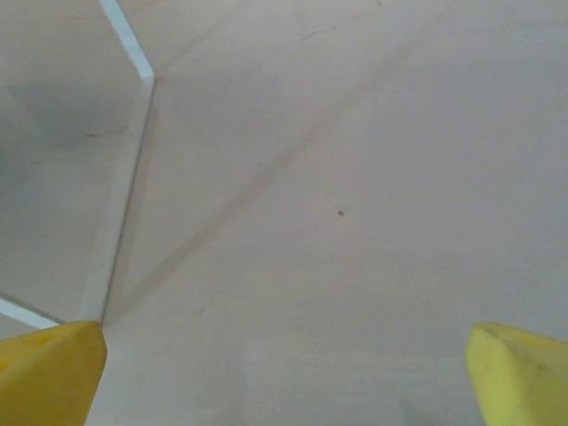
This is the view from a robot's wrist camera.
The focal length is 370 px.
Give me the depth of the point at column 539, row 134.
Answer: The depth is 20.8 centimeters.
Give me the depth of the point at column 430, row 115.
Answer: The depth is 22.6 centimeters.
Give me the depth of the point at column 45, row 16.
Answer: The depth is 37.3 centimeters.
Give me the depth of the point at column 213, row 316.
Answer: The depth is 17.2 centimeters.
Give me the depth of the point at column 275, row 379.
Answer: The depth is 15.4 centimeters.
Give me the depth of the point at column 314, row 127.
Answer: The depth is 23.3 centimeters.
